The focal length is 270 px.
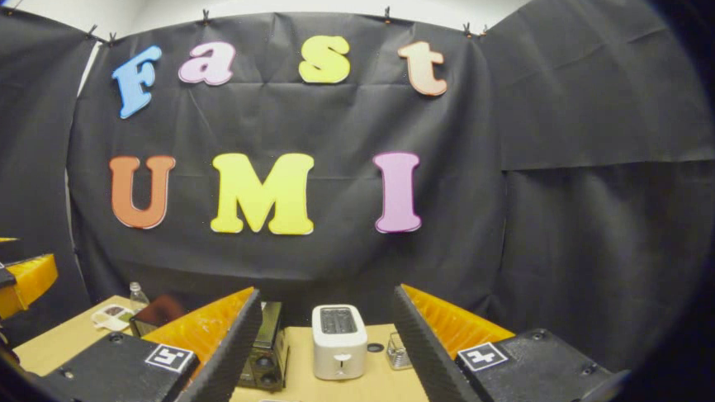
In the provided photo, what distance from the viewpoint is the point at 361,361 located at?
1.636 ft

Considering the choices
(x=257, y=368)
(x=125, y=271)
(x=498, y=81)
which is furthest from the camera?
(x=498, y=81)

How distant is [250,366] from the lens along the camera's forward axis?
396mm

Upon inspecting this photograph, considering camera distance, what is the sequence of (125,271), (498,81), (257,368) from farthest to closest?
(498,81), (125,271), (257,368)

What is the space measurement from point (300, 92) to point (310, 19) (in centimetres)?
41.4

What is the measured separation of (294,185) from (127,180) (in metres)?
0.64

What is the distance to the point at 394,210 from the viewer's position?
2.847ft

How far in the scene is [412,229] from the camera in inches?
34.51

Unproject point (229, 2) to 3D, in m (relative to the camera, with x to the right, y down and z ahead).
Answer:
(-0.542, -1.041, 0.785)

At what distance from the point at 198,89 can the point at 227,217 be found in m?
0.56

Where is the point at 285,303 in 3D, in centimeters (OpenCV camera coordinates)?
(-23.1, 39.6, 81.5)

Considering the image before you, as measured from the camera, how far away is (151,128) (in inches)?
28.46

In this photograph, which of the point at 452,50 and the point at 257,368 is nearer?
the point at 257,368

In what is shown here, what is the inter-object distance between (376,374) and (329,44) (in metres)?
1.22

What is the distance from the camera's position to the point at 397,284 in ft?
2.87

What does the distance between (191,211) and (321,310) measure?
56.1cm

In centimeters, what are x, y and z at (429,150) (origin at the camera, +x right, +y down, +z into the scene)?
(24.9, -18.9, 86.9)

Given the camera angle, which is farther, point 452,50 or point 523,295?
point 452,50

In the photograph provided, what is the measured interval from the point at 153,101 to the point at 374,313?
120.6 cm

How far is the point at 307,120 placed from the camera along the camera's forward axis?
83.9cm

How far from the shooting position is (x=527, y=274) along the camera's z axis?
719mm

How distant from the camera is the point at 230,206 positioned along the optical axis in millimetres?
806

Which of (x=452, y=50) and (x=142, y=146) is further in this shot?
(x=452, y=50)
